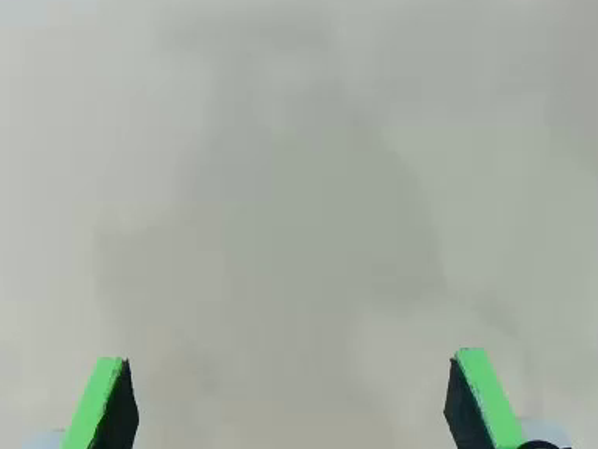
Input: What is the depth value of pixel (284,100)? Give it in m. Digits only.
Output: 0.260
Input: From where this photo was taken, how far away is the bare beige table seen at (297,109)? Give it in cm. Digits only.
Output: 25.9
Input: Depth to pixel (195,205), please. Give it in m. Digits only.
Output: 0.259
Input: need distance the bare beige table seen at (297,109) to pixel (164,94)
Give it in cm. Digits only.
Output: 6.6
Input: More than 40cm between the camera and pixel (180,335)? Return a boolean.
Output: False
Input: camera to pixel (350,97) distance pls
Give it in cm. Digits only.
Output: 25.7
